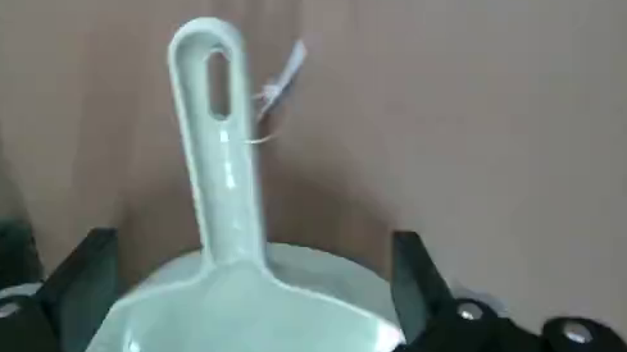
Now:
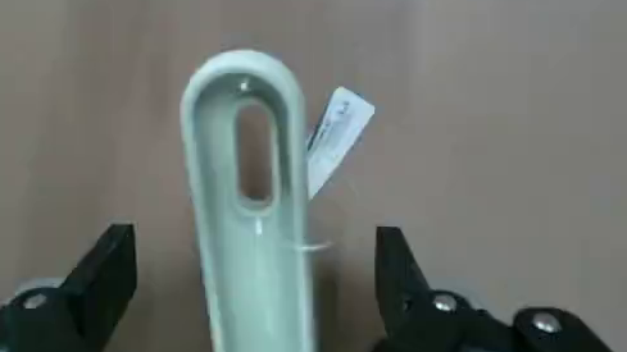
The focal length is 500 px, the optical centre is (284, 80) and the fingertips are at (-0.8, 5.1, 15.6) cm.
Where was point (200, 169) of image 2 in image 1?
[183, 101]
